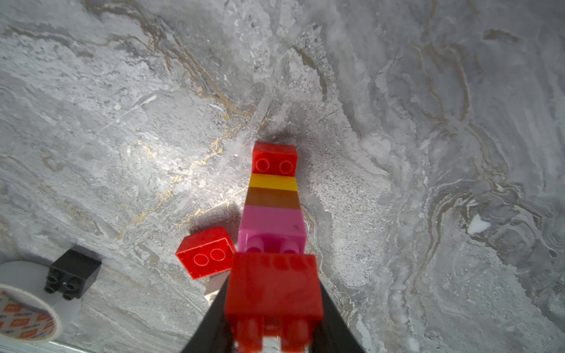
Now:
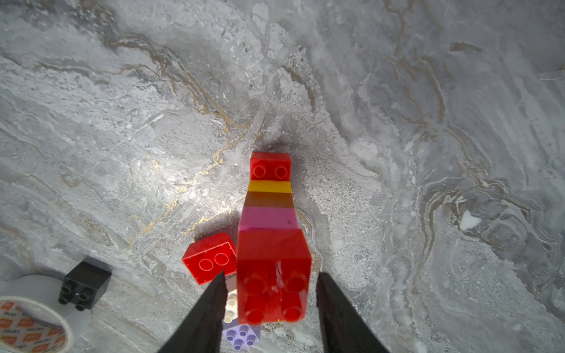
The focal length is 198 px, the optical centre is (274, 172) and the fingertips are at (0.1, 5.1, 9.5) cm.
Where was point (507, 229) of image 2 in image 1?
[515, 235]
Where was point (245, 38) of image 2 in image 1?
[251, 10]
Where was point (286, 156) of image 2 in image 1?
[292, 149]
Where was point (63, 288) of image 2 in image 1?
[49, 278]
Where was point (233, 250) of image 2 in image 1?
[231, 246]
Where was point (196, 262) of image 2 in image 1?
[190, 257]
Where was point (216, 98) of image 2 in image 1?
[216, 80]
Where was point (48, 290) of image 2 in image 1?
[34, 277]
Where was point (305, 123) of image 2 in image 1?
[314, 114]
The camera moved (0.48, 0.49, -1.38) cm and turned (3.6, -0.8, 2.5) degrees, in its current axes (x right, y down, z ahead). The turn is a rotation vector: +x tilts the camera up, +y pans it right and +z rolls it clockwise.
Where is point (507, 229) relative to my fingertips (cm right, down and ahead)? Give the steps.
Same point in image 1: (515, 235)
Lens distortion: small
Without the rotation = (515, 235) rotated by (-3.6, 0.8, -2.5) degrees = (530, 239)
Parallax in x = 530 - 507 = 23 px
Pixels from centre = 530 - 274 = 256 px
Depth = (focal length * move right - pixels from centre * move ahead) / parallax = (198 * 0.48 - 256 * (-1.38)) / 23 = (95.04 - (-353.28)) / 23 = 448.32 / 23 = 19.5 cm
Right of the camera ≈ 23.1 cm
Down from the camera ≈ 5.3 cm
Offset = (right, down, depth) - fingertips = (23.1, 5.3, 19.5) - (0.1, 5.1, 9.5) = (23.0, 0.2, 10.0) cm
Between the fingers? no
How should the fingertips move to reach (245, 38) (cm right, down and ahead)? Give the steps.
Same point in image 1: (251, 10)
Lens distortion: small
Without the rotation = (251, 10) rotated by (-3.6, 0.8, -2.5) degrees = (248, 31)
Parallax in y = 31 - 38 = -7 px, too small to triangulate
Depth ≈ 14.1 cm
Right of the camera ≈ -2.0 cm
Down from the camera ≈ -9.0 cm
Offset = (right, down, depth) - fingertips = (-2.0, -9.0, 14.1) - (0.1, 5.1, 9.5) = (-2.1, -14.1, 4.6) cm
Between the fingers? no
